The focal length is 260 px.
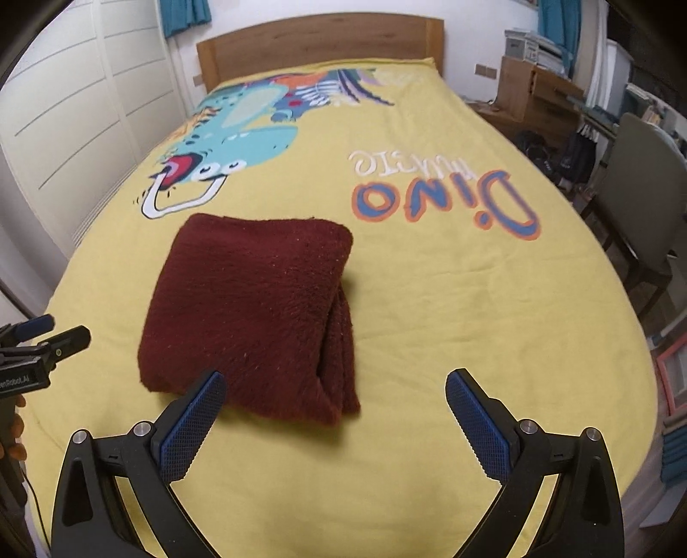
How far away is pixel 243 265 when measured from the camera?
26.5 cm

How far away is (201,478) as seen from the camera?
20.0 centimetres

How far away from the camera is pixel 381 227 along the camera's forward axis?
36.6cm

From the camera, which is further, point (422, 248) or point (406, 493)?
point (422, 248)

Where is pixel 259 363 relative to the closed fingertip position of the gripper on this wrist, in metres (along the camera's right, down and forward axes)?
(-0.071, 0.026, 0.093)

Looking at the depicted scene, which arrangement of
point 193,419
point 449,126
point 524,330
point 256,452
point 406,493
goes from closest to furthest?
1. point 193,419
2. point 406,493
3. point 256,452
4. point 524,330
5. point 449,126

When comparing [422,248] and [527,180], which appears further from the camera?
[527,180]

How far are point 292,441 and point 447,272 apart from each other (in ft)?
0.865

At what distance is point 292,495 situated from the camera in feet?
0.635

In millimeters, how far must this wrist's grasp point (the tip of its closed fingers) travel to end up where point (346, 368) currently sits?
122

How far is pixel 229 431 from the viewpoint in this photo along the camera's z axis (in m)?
0.232

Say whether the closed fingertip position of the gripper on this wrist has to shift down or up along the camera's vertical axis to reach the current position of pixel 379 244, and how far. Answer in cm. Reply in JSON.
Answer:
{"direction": "up", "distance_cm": 10.2}

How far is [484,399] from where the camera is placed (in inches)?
3.13

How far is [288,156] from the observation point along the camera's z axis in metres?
0.531

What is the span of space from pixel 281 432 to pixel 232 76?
5.981 ft

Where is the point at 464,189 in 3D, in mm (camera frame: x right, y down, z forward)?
(226, -186, 417)

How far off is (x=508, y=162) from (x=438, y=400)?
61.2cm

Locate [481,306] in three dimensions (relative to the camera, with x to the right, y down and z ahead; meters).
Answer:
(0.169, 0.016, 0.283)

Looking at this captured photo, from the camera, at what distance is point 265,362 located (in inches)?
8.74

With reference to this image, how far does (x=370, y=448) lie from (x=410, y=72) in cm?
151.8

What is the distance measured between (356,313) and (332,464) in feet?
0.533

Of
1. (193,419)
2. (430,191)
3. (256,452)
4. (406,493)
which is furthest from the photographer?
(430,191)

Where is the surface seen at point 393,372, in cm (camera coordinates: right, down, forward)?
(5.5, 8.0, 25.6)

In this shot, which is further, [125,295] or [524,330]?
[125,295]

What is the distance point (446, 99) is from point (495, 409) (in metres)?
1.202

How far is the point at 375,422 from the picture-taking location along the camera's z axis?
229mm

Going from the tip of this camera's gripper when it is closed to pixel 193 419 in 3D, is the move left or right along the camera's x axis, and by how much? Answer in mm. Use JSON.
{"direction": "left", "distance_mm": 53}
